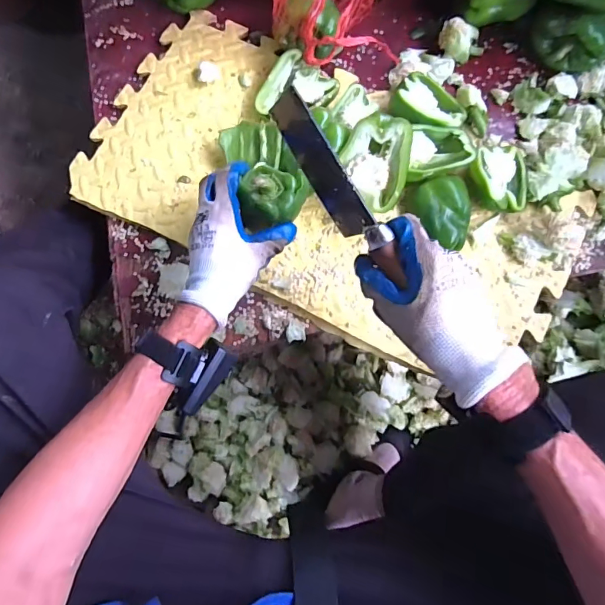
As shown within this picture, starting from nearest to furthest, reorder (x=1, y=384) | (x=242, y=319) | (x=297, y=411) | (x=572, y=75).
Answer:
1. (x=1, y=384)
2. (x=242, y=319)
3. (x=572, y=75)
4. (x=297, y=411)

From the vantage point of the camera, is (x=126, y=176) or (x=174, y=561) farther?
(x=126, y=176)

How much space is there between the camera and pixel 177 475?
713mm

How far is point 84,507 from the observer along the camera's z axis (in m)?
0.320

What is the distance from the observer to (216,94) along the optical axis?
534 millimetres

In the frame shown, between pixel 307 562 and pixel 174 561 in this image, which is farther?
pixel 174 561

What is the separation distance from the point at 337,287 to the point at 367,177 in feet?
0.415

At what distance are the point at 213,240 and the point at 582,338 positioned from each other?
0.515m

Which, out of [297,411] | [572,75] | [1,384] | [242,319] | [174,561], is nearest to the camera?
[1,384]

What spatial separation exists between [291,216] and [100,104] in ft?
1.079

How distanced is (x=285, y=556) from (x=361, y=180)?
36.2cm

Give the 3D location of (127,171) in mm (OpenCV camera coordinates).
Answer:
(-220, -165, 514)

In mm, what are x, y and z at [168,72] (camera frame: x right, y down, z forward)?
(-179, -309, 538)

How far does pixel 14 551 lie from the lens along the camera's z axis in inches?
11.04

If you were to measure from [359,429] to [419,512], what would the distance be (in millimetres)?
252

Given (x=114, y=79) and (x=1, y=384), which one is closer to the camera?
(x=1, y=384)

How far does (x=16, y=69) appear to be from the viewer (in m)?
0.820

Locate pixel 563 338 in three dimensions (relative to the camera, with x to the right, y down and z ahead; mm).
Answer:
(351, 45, 625)

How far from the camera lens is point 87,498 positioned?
321mm

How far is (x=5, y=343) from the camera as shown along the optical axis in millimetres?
375

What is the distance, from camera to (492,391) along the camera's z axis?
11.87 inches

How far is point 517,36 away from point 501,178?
0.224 m

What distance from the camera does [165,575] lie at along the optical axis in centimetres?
41.6
